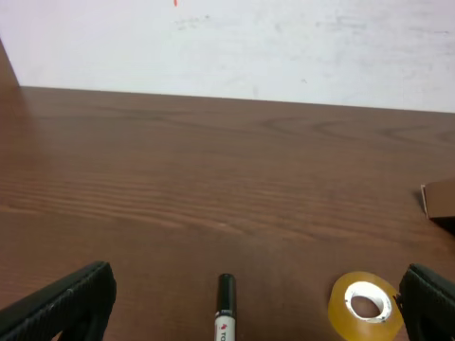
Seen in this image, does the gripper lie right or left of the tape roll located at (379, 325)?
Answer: Left.
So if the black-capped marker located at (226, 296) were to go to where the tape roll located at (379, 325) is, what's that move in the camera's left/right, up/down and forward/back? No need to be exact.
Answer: Right 113 millimetres, then down 12 millimetres, then back 22 millimetres.
